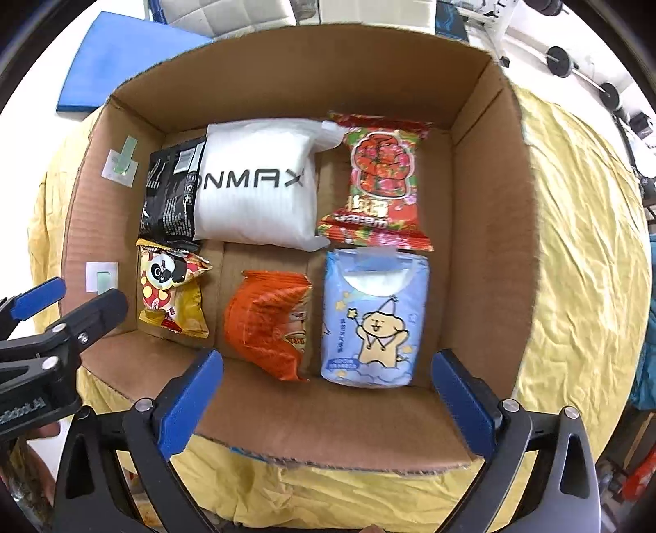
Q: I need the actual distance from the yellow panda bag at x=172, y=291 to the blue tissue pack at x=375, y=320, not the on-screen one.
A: 15.7 cm.
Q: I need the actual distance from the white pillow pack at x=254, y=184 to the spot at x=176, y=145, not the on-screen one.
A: 15.1 cm.
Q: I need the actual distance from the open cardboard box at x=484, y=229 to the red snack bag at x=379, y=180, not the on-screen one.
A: 8.1 cm.
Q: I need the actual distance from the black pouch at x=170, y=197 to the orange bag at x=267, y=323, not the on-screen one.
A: 15.7 cm.
